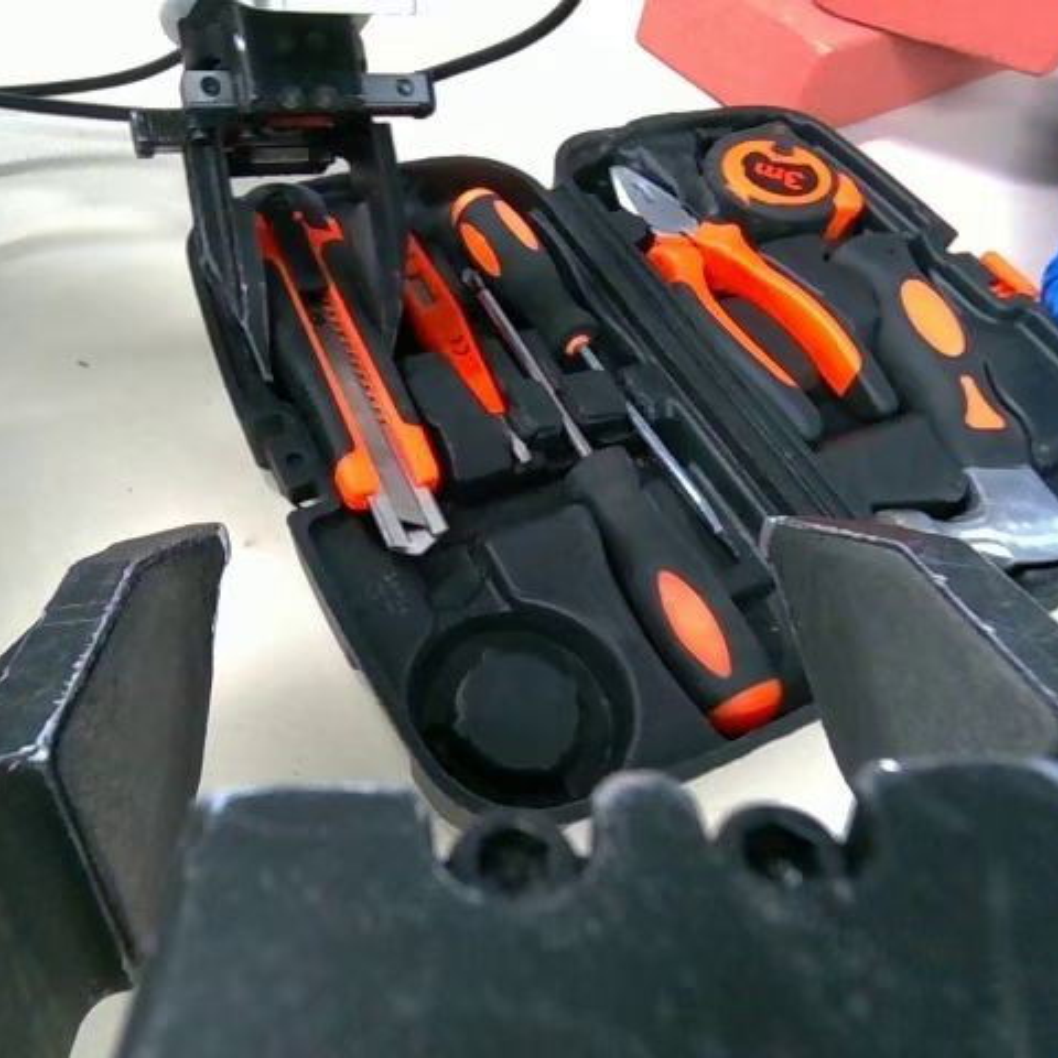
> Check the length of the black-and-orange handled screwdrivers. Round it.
0.09 metres
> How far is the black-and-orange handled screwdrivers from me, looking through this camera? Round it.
0.24 metres
